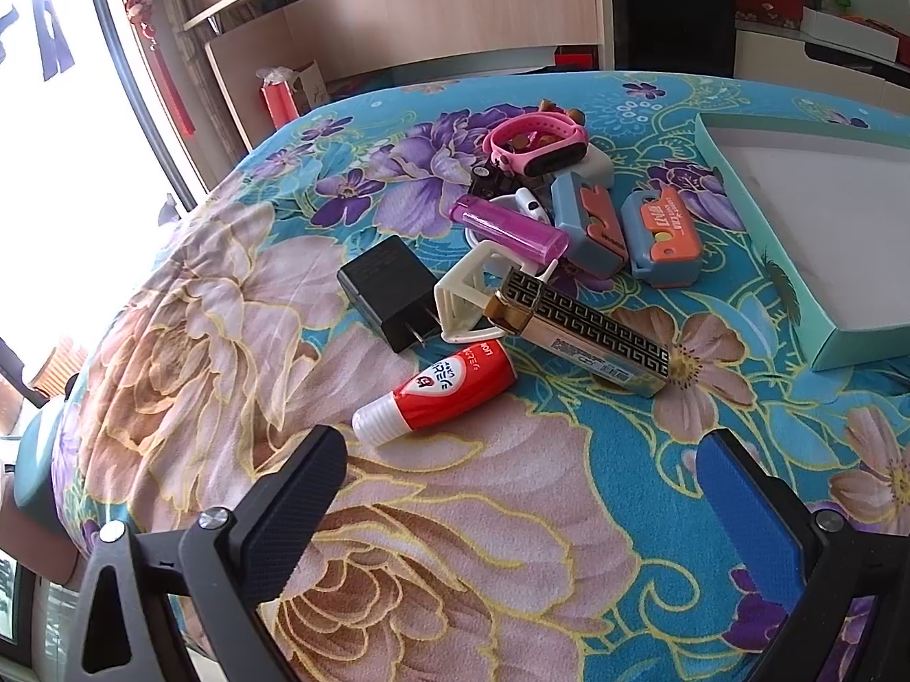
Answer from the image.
width of the black plug adapter at (388, 293)? No need to be exact. Say it as you would aloud. four centimetres
Kindly provide the distance between the long patterned box at (580, 330) and the black plug adapter at (388, 293). No need to be exact. Say it as you would aloud. ten centimetres
Measure the flowered tabletop at (484, 543) to the purple lighter at (511, 234), straight line. No need to be exact. Say it as you would aloud. fifteen centimetres
How far does the camera sit from the long patterned box at (580, 330)? No need to be exact. Say it as you would aloud. seventeen centimetres
How far from the camera would you say the black plug adapter at (388, 293) is? No need to be exact. Say it as you would aloud. twenty centimetres
